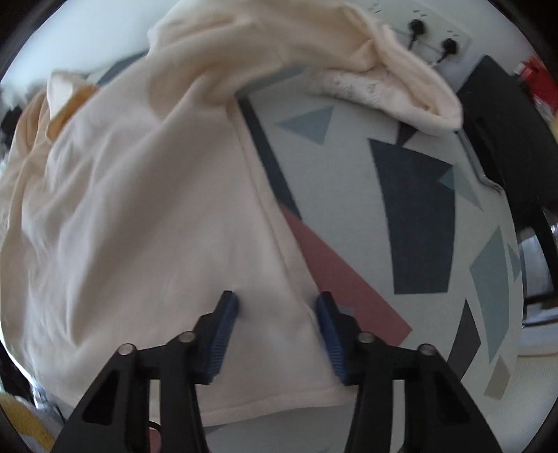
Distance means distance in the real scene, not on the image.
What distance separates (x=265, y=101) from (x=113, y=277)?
0.707 feet

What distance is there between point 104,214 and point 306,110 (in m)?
0.206

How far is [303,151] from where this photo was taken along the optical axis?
173 mm

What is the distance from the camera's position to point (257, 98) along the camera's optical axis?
191 millimetres

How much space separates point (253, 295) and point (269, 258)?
0.078ft

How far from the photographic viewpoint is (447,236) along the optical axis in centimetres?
15.8

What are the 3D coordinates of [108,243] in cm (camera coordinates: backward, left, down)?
(-12.3, 12.4, 0.3)

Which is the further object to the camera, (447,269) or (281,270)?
(447,269)

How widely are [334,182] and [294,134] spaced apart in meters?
0.060

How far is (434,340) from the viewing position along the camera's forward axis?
0.133 m

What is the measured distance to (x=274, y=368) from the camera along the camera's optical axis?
10.7 centimetres

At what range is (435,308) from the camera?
0.458 ft

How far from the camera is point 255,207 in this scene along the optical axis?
0.138m

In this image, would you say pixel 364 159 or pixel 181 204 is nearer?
pixel 181 204

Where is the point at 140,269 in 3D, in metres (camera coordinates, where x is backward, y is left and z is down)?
(-0.128, 0.096, 0.021)

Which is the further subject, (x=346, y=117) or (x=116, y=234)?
(x=346, y=117)

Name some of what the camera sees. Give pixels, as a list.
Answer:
- black box (502,115)

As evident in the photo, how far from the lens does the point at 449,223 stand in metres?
0.162
